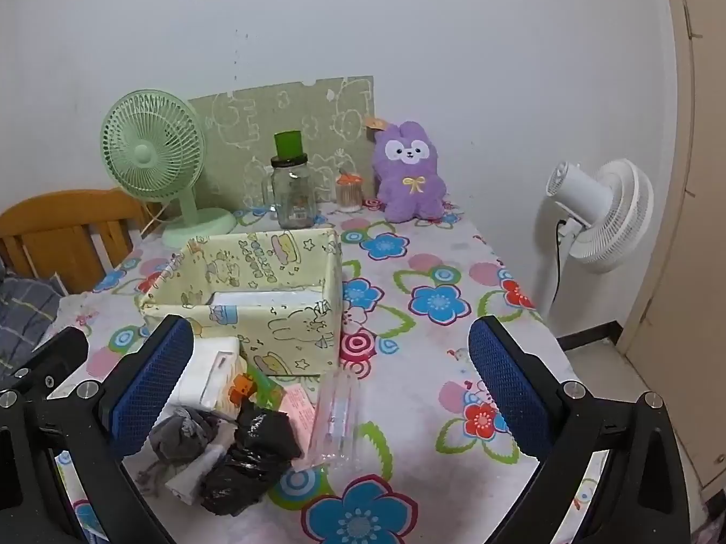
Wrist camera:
If the camera moved only as far as the white floor fan at x=602, y=212 is away, would it still fall short of the grey sock at x=180, y=438?
Answer: No
After rotating this photo by 180 degrees, is the white floor fan at x=602, y=212 to the left or right of the purple plush rabbit?
Answer: Left
Would the white floor fan at x=602, y=212 have to move rightward in the picture to reach its centre?
Answer: No
With x set to the pink card at x=298, y=403's center column, would img[:, x:] contain the purple plush rabbit's center?
Answer: Yes
Trimming the image upward from its lower edge, which of the pink card at x=298, y=403 or the green lid is the first to be trimmed off?
Answer: The pink card
